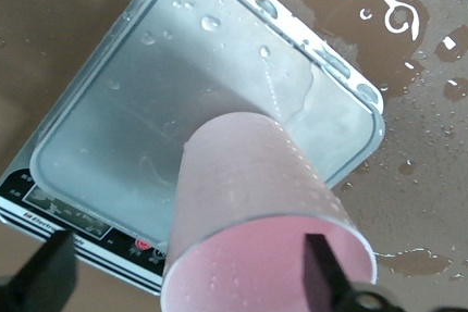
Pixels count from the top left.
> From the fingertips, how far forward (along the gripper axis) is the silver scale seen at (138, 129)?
50mm
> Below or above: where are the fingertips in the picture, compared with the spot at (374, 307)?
above
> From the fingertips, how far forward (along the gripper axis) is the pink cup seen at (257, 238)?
19mm
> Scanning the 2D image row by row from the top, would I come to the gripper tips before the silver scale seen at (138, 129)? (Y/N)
N
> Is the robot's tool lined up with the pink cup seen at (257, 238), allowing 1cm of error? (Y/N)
N
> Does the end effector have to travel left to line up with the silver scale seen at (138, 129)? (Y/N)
Y
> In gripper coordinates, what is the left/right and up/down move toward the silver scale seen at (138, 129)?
29mm to the left / 43mm up
